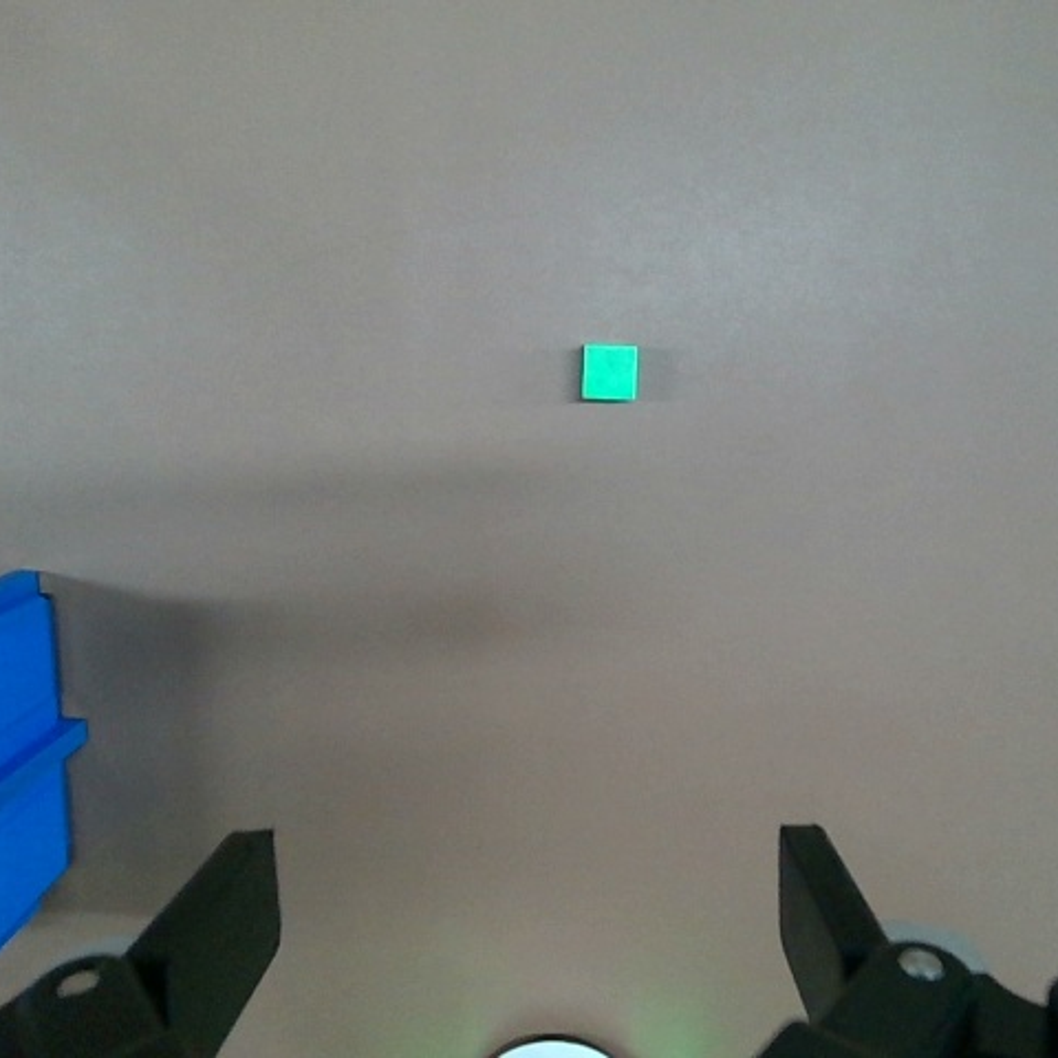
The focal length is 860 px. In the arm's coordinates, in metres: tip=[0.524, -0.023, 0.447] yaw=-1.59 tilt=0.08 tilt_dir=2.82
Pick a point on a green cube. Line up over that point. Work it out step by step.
Green cube: pixel (611, 364)
Spot straight below the gripper: (579, 492)
Gap right in the picture ≈ 0.023 m
Gap up in the picture ≈ 0.089 m
Picture right, in the arm's axes = (cos(yaw), sin(yaw)) = (cos(-1.59), sin(-1.59)) = (-0.019, -1.000)
Picture up, in the arm's axes = (-sin(yaw), cos(yaw)) = (1.000, -0.019)
Move = gap right · picture right + gap up · picture up = 0.023 · (-0.019, -1.000) + 0.089 · (1.000, -0.019) = (0.089, -0.025) m
Goal = tip + move = (0.524, -0.023) + (0.089, -0.025) = (0.613, -0.048) m
Length of the move = √(0.089² + (-0.025)²) = 0.092 m
Lined up before moving (within 0.02 m)? 0.092 ≥ 0.02, so no
